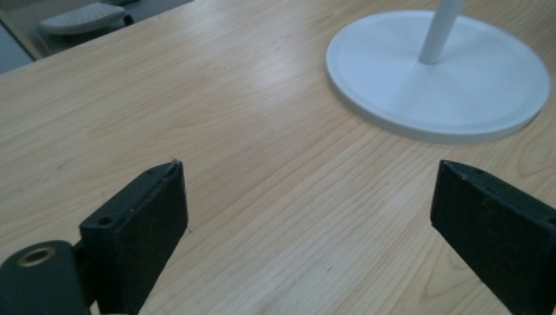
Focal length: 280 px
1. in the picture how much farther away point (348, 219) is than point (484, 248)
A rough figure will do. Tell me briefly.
12 cm.
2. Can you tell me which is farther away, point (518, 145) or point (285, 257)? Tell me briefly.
point (518, 145)
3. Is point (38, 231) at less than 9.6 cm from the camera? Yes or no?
No
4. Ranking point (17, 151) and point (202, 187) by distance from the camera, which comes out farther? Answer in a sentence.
It's point (17, 151).
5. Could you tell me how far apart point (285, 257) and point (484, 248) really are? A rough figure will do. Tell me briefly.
Just about 13 cm.
